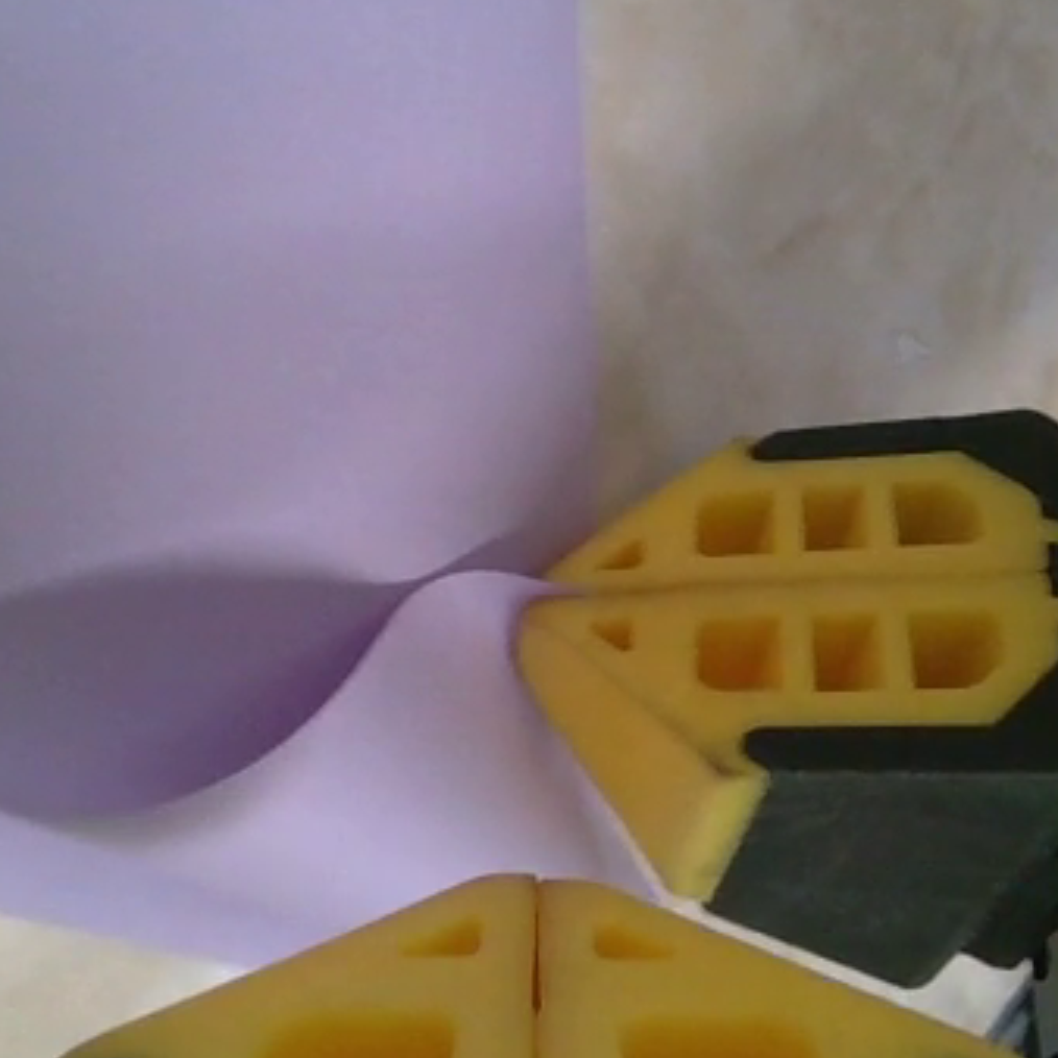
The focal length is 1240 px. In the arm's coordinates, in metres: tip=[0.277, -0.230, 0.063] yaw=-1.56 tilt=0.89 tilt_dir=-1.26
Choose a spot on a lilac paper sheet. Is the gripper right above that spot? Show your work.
Lilac paper sheet: pixel (79, 114)
Going straight down, the gripper lands at: (166, 757)
Gap right in the picture: about -0.006 m
Gap up in the picture: about 0.062 m
Picture right, in the arm's axes = (cos(yaw), sin(yaw)) = (cos(-1.56), sin(-1.56)) = (0.011, -1.000)
Picture up, in the arm's axes = (-sin(yaw), cos(yaw)) = (1.000, 0.011)
Move = gap right * picture right + gap up * picture up = -0.006 * (0.011, -1.000) + 0.062 * (1.000, 0.011) = (0.062, 0.007) m
Target = tip + move = (0.277, -0.230) + (0.062, 0.007) = (0.339, -0.223) m
Length of the move = sqrt(0.062^2 + 0.007^2) = 0.062 m
Lined up (within 0.02 m)? 0.062 >= 0.02, so no
